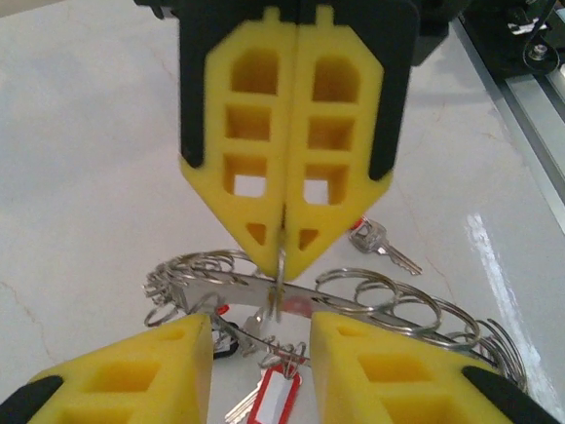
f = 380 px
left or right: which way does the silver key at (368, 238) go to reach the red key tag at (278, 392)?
left

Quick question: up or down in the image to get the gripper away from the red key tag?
up

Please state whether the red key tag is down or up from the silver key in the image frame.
down

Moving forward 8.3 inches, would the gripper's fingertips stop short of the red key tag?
no

